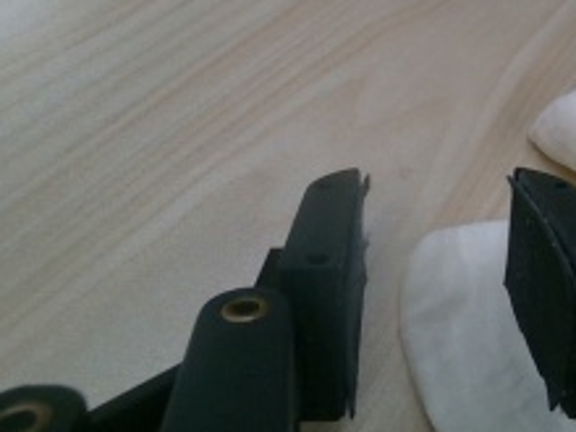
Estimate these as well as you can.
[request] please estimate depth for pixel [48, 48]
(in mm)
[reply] 151 mm
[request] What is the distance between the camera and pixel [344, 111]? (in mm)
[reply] 147 mm
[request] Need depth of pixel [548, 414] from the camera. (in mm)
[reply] 113 mm
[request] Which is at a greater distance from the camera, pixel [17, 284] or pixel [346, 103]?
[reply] pixel [346, 103]
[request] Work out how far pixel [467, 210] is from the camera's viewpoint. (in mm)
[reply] 135 mm
